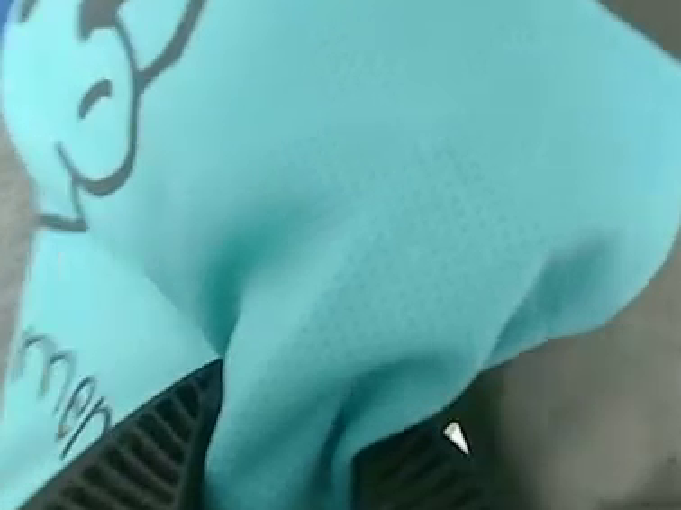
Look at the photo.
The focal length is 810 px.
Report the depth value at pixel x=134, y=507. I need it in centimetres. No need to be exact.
Around 10 centimeters.
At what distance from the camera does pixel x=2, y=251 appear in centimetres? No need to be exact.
Approximately 23 centimeters.
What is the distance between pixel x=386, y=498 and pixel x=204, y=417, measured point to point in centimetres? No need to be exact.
Best guess: 3 centimeters.
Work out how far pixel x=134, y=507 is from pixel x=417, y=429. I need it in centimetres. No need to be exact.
Around 4 centimeters, point to point.
